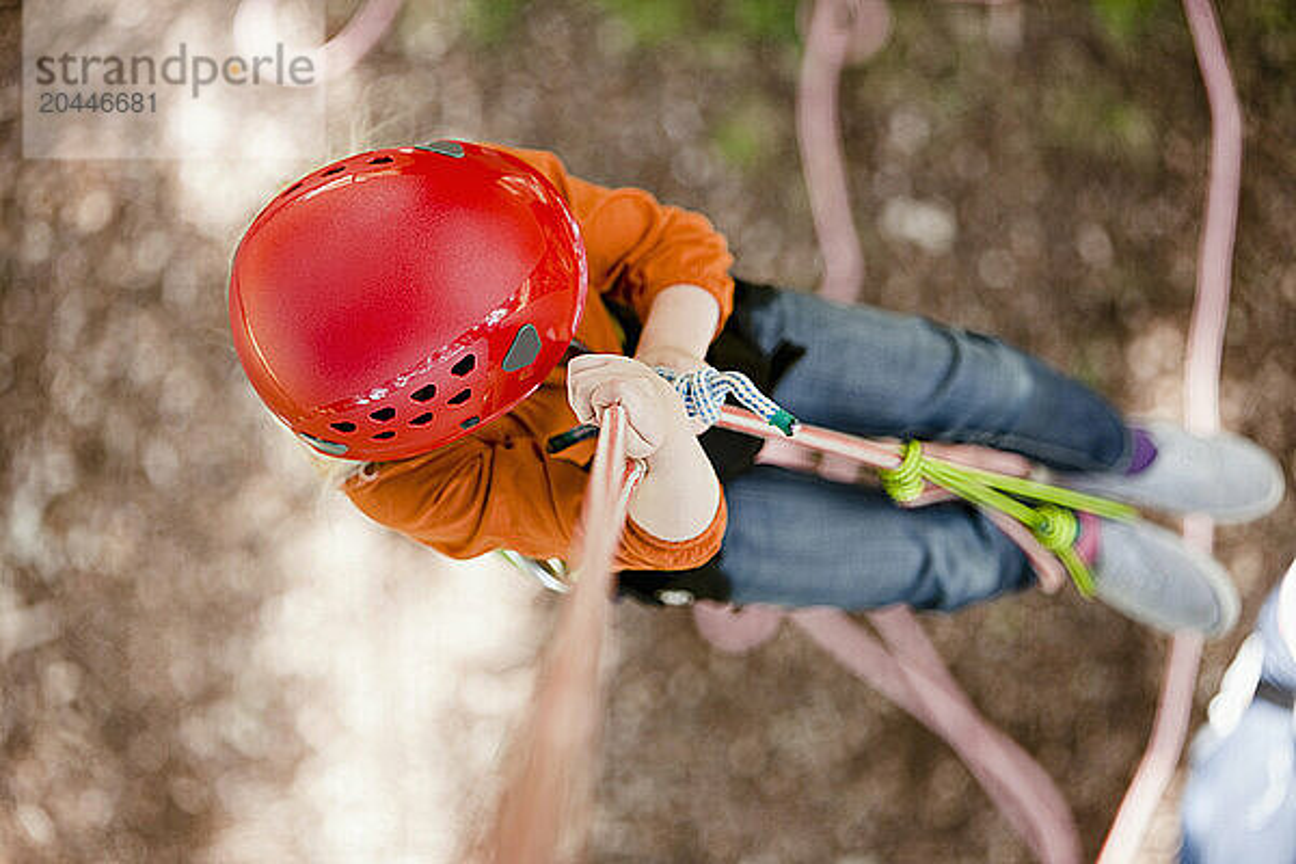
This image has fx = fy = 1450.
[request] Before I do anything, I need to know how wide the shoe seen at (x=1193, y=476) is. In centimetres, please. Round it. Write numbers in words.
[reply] Seven centimetres.
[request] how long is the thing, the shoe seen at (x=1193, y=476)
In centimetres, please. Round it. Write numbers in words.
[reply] Twenty-two centimetres.
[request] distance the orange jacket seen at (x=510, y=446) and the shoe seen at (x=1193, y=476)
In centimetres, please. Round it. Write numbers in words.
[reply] Seventy-two centimetres.
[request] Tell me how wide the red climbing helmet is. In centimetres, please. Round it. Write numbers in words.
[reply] Twenty-one centimetres.
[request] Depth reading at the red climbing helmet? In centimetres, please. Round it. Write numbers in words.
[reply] Eighty-three centimetres.
